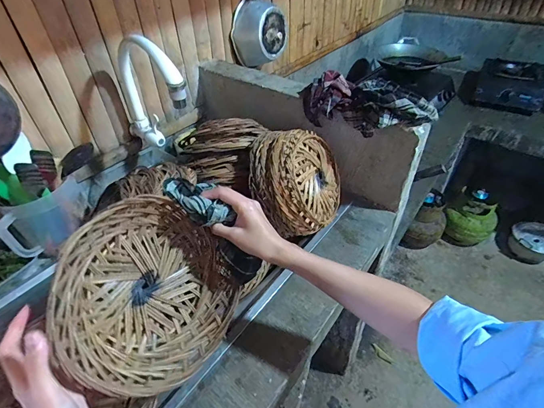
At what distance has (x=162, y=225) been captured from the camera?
16.60 inches

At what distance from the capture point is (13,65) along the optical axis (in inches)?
21.59

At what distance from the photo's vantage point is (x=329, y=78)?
669 mm

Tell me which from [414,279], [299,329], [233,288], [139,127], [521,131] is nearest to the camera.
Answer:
[233,288]

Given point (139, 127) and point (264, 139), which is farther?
point (139, 127)

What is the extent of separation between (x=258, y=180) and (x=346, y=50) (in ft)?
4.038

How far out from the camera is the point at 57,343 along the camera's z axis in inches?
12.32

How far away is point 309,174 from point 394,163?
0.607ft

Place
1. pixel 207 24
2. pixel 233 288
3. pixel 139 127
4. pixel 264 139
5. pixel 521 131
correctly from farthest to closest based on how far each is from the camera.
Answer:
pixel 521 131 → pixel 207 24 → pixel 139 127 → pixel 264 139 → pixel 233 288

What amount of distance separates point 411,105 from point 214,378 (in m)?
0.560

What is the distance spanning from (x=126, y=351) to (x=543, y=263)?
1982 millimetres

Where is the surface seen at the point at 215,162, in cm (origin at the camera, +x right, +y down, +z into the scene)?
(-11.5, -8.6, 64.2)

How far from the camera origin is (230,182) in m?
0.620

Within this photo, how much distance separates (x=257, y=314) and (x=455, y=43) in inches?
76.79

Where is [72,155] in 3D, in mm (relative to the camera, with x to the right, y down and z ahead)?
(-370, -91, 583)

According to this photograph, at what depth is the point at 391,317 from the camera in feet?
1.221

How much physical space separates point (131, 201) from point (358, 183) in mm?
503

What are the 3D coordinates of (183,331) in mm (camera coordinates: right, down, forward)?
(-121, 174, 429)

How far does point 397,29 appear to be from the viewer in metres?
1.984

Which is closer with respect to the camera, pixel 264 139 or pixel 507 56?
pixel 264 139

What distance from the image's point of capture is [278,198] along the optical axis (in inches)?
22.08

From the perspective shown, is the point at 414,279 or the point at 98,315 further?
the point at 414,279

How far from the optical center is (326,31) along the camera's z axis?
1280 mm
